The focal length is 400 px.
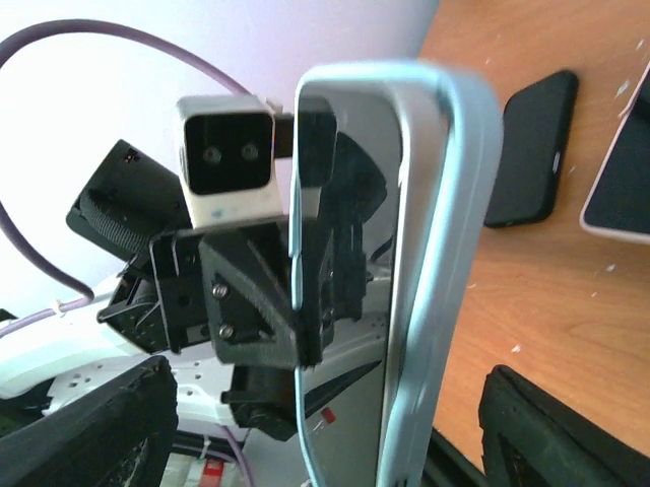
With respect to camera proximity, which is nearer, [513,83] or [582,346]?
[582,346]

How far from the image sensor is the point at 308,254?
0.432 feet

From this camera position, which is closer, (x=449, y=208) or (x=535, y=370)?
(x=449, y=208)

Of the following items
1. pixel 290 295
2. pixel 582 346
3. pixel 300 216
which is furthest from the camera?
pixel 582 346

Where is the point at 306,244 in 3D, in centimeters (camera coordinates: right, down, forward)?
(-0.6, 0.1, 13.0)

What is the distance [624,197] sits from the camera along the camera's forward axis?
268 mm

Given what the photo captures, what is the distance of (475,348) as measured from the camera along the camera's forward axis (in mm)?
350

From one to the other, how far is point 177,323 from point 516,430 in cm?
17.1

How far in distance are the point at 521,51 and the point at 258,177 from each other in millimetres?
403

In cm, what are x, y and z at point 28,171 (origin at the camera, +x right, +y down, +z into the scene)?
(-46.3, -10.9, 61.5)

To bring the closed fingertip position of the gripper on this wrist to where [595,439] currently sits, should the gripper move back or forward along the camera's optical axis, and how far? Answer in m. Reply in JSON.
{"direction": "back", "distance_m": 0.035}

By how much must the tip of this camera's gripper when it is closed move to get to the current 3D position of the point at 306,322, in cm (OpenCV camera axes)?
(-0.8, -0.4, 4.7)

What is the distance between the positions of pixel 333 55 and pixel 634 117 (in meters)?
0.57

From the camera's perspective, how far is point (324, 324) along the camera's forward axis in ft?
0.46

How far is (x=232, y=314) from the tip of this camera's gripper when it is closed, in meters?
0.10

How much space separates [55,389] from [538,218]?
0.50 metres

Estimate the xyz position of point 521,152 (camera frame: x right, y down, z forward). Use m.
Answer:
(0.185, -0.084, 0.371)

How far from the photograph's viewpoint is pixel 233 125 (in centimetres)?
17.8

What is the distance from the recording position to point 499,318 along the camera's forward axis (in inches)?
13.37

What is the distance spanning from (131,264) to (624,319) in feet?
1.08

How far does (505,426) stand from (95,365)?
0.45 metres

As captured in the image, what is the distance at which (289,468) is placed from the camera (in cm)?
56.8

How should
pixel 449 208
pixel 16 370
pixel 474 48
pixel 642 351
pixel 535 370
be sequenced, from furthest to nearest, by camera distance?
pixel 474 48, pixel 16 370, pixel 535 370, pixel 642 351, pixel 449 208

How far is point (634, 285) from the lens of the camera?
252 millimetres

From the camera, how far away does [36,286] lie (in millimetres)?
647

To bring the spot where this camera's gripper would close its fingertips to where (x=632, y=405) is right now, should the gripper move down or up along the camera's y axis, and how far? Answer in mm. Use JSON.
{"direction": "down", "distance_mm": 63}

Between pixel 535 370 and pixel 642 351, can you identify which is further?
pixel 535 370
